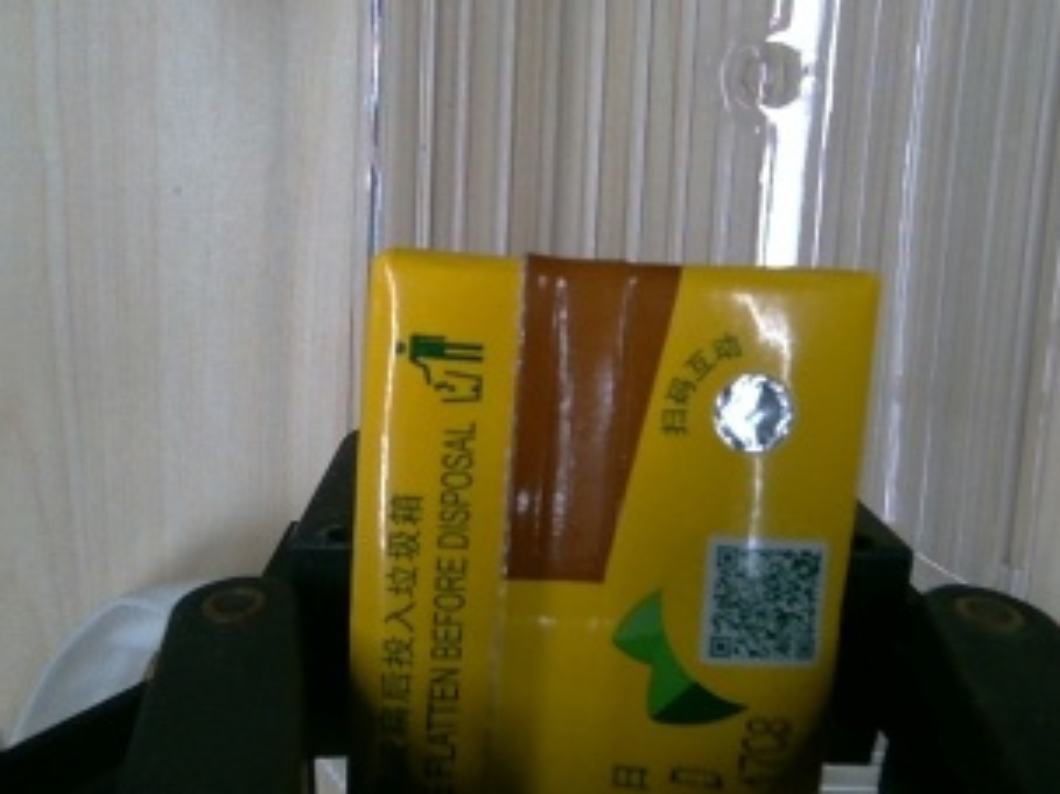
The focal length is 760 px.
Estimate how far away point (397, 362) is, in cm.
6.7
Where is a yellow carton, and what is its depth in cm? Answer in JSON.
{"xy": [617, 407], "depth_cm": 6.8}
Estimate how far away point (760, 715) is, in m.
0.070
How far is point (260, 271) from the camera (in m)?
0.176
